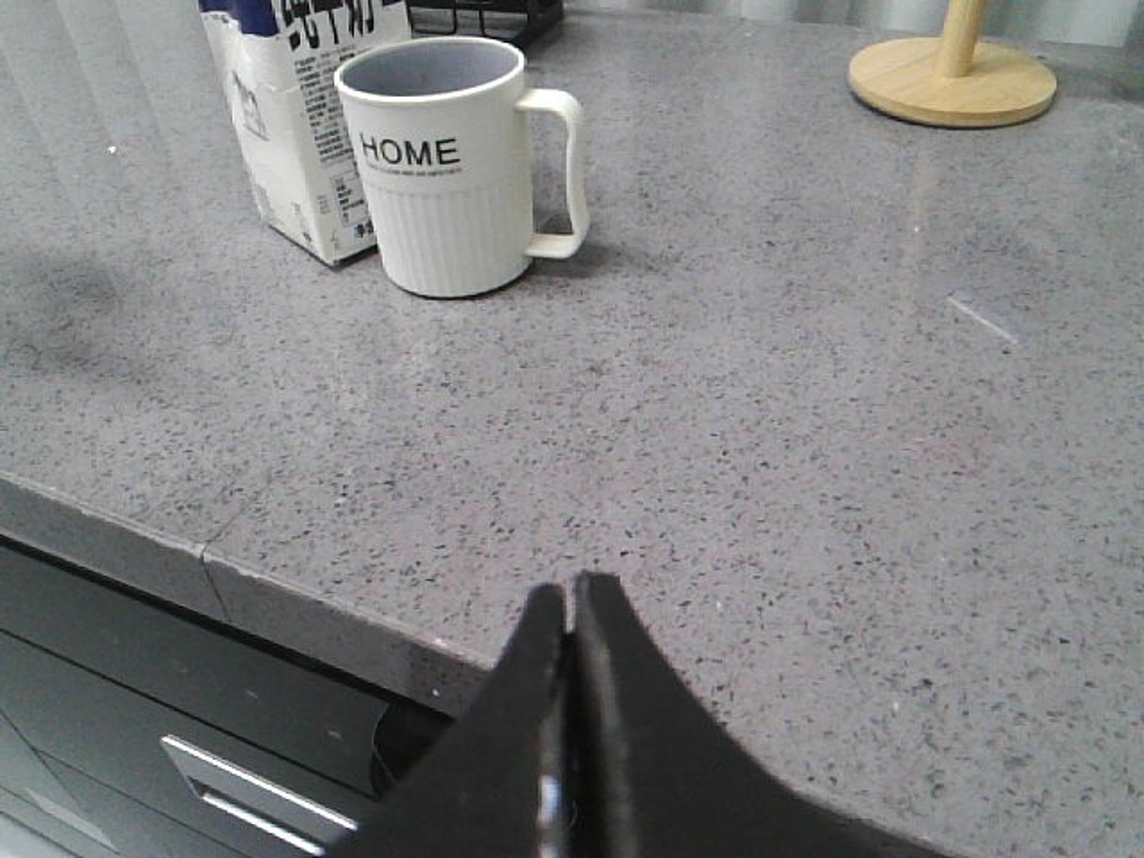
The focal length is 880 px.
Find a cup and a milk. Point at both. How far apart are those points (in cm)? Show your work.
Cup: at (449, 170), depth ~ 37.1 cm
Milk: at (288, 126), depth ~ 39.3 cm
Offset across the image ~ 7.8 cm
Depth offset = 39.3 - 37.1 = 2.2 cm
Distance = sqrt(offset across the image**2 + depth offset**2) = sqrt(7.8**2 + 2.2**2) = 8.1 cm
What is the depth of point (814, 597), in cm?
27.4
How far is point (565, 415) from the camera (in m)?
0.348
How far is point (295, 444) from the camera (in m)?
0.342
